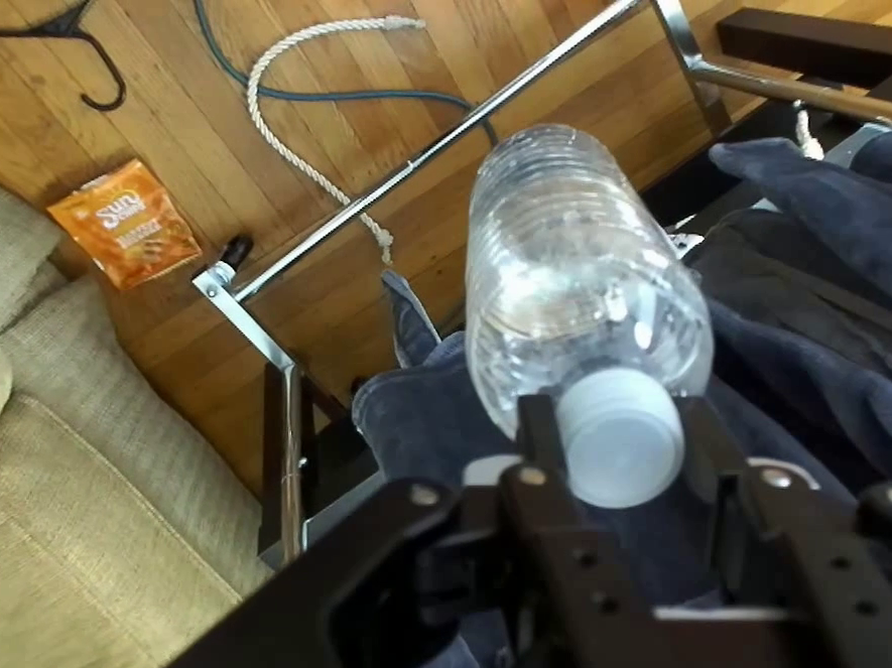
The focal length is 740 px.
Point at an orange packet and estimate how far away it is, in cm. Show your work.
Location: (117, 215)
Edges: (94, 180), (155, 277)
Span in pixels = √((155 - 94)² + (277 - 180)²) = 115 px
Real span ≈ 14.9 cm
Distance from the camera = focal length × real span / span in pixels = 740 × 14.9 / 115 = 95.9 cm
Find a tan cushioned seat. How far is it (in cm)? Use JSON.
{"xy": [18, 590], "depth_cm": 71.6}
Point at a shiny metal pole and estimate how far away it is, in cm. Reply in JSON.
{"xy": [546, 63], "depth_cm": 96.4}
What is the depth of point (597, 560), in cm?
9.7
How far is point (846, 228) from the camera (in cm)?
46.3
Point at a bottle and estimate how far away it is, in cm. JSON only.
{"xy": [587, 334], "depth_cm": 18.0}
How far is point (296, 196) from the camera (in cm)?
106.0
